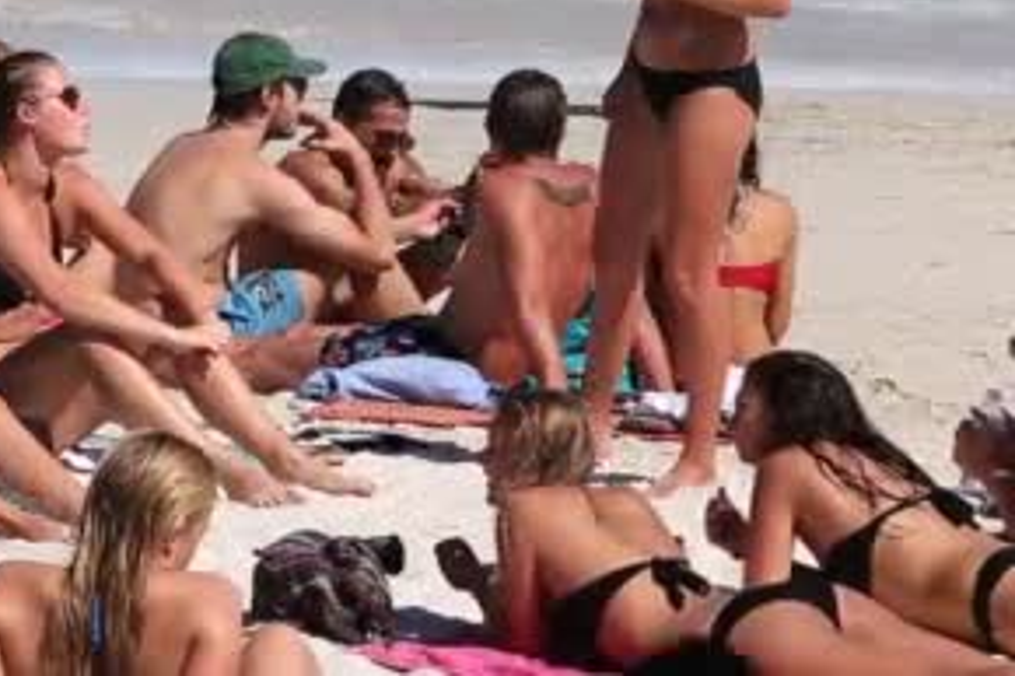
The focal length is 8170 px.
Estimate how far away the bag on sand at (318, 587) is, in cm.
1413.3
